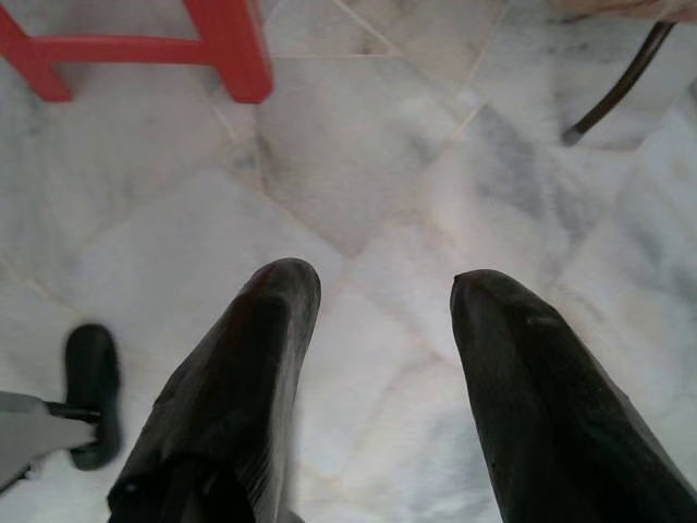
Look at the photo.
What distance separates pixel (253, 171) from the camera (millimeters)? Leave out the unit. 658
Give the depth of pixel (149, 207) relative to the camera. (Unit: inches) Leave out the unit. 25.1
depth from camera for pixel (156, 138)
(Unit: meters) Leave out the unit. 0.645
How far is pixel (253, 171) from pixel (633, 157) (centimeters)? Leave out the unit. 63.9
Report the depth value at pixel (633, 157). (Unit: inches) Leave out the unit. 29.4
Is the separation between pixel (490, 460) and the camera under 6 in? Yes
